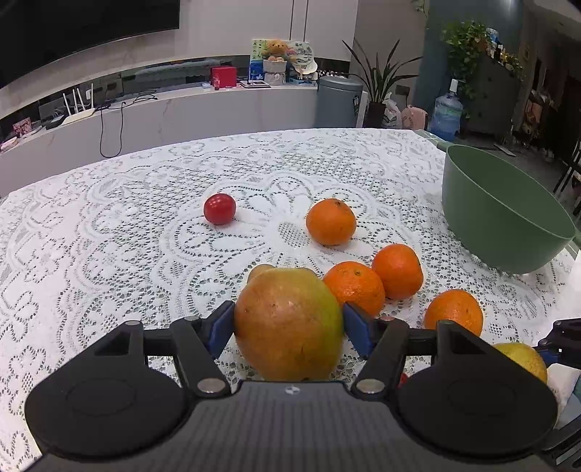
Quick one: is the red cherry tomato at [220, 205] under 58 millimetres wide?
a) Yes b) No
a
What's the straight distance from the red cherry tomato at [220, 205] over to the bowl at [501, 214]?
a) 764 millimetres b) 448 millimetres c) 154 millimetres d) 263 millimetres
d
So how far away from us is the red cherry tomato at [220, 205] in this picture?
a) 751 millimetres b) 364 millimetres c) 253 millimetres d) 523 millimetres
c
